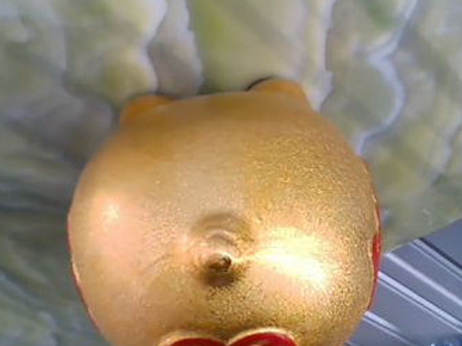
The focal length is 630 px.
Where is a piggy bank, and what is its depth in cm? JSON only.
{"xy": [224, 213], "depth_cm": 21.2}
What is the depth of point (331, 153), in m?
0.234
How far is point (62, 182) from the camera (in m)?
0.336
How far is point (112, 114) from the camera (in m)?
0.297
